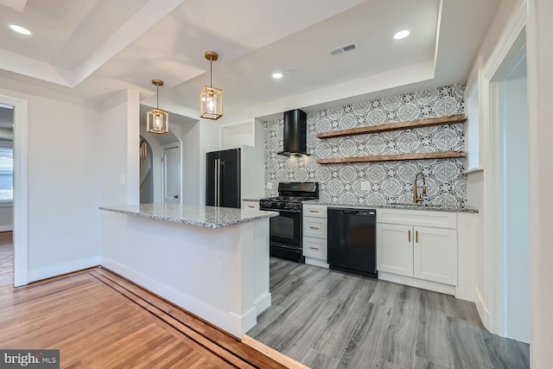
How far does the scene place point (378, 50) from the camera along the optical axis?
98.2 inches

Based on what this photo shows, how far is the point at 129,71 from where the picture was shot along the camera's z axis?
2.60 meters

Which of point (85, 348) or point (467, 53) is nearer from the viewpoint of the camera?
point (85, 348)

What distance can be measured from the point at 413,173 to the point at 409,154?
0.92 feet

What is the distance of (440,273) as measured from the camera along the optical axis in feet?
8.13

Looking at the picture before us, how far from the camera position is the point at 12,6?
1.68 meters

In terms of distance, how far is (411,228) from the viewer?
2.64 m

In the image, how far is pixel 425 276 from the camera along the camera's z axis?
2.55 m

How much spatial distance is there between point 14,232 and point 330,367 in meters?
3.78

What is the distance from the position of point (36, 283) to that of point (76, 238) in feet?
2.08

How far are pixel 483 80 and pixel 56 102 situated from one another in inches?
189

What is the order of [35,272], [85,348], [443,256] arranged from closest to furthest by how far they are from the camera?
[85,348]
[443,256]
[35,272]

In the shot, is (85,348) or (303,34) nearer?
(85,348)

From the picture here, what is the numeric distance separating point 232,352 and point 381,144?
3.05m

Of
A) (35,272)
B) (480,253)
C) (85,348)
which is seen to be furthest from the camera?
(35,272)

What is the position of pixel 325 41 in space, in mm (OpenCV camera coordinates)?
(490, -1432, 2348)

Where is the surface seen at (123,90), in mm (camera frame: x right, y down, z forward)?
(-2024, -1243, 3086)

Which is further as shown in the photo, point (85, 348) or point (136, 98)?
point (136, 98)

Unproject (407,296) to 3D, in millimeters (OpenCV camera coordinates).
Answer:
(1358, 1165, 2426)

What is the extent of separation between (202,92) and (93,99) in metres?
2.43

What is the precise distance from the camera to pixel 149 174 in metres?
5.49

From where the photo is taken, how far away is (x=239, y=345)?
1.72 m

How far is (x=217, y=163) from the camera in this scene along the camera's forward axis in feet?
14.1
